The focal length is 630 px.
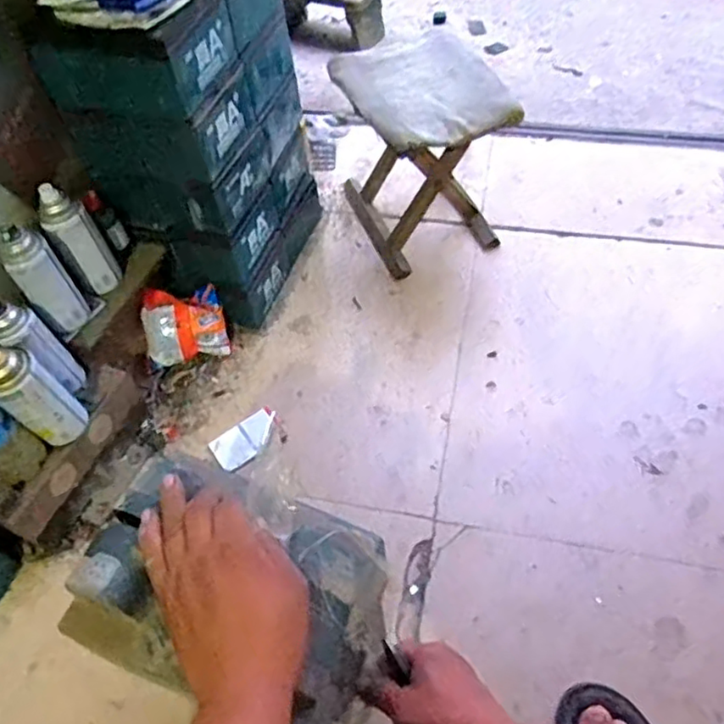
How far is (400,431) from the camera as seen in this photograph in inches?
36.97

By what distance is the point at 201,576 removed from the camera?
422 mm

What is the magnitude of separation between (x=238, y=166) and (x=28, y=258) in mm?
309

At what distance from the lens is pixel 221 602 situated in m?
0.411

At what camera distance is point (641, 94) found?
4.939 ft

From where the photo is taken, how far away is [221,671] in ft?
1.273

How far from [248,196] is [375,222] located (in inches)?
11.83

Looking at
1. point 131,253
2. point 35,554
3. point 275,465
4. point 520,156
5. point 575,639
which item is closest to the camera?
point 275,465

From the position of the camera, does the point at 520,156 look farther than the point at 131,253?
Yes

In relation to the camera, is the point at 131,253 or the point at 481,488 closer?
the point at 481,488

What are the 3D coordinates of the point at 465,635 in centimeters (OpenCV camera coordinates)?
(12.7, 33.5, 77.2)

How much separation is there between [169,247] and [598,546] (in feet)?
2.448

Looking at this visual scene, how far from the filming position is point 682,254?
1.113 metres

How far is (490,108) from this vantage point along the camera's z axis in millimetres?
944

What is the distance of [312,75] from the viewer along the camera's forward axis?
157.9cm

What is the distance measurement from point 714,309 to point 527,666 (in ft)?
2.158

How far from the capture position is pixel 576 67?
155.8 cm

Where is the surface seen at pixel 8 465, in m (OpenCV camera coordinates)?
(-0.428, 0.125, 0.762)

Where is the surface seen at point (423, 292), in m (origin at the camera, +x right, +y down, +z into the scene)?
(0.107, -0.122, 1.096)

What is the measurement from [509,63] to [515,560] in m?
1.362

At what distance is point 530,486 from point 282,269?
1.819 ft

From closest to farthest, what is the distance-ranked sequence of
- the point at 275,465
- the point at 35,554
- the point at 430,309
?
the point at 275,465, the point at 35,554, the point at 430,309

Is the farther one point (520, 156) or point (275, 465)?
point (520, 156)
